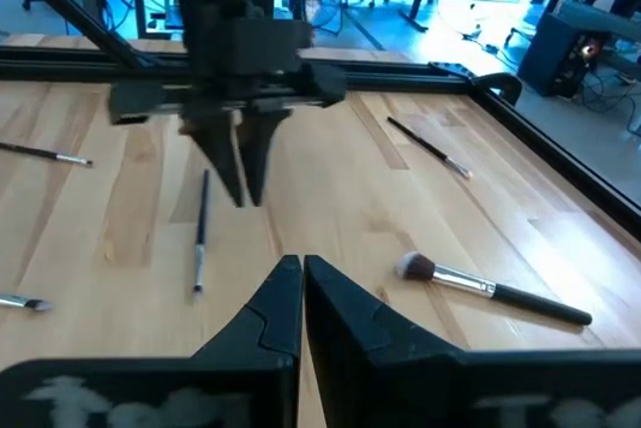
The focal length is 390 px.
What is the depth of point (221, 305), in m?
0.273
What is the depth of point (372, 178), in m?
0.409
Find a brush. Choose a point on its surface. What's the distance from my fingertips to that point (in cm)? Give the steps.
Where the fingertips would meet: pixel (309, 276), depth ~ 10.9 cm
Brush: pixel (415, 267), depth ~ 30.4 cm
Ahead = object depth - fingertip depth = 30.4 - 10.9 = 19.5 cm
Right of the fingertips ~ 10.2 cm
Down from the fingertips ~ 2.7 cm
Distance = sqrt(ahead**2 + right**2 + down**2) = sqrt(19.5**2 + 10.2**2 + 2.7**2) = 22.2 cm
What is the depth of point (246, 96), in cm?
28.2
